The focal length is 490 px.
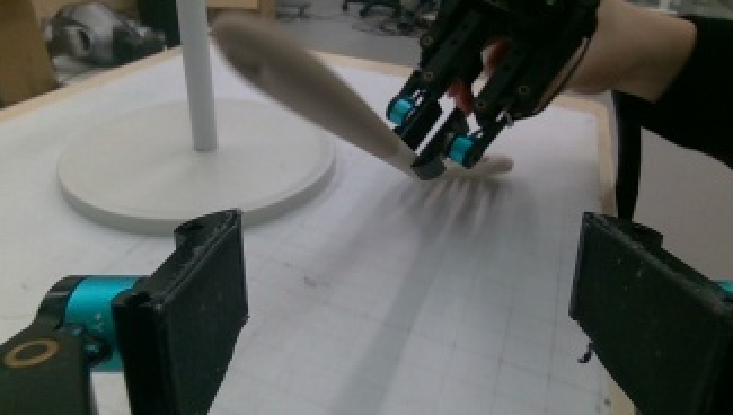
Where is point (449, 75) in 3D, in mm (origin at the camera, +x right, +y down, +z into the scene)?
(48, -75, 281)

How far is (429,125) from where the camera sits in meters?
0.286

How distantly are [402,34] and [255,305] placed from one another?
327.8cm

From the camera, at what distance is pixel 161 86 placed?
0.525 meters

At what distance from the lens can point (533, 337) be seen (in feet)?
0.845

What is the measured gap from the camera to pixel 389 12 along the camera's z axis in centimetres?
365.8

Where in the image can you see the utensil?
(314,75)

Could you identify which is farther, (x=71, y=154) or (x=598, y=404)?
(x=71, y=154)

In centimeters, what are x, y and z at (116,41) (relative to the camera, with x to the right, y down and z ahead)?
(-116.0, -76.8, 226.1)

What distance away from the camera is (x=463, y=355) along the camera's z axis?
0.802 feet

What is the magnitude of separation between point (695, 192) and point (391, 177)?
6.239ft

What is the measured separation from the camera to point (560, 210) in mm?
367

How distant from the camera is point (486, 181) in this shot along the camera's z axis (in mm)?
396

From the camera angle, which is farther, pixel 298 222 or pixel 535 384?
pixel 298 222

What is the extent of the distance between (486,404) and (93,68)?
8.323 feet

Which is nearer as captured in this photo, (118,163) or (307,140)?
(118,163)

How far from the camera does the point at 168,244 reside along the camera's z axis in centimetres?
30.2

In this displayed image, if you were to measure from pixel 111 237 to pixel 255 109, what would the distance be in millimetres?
199
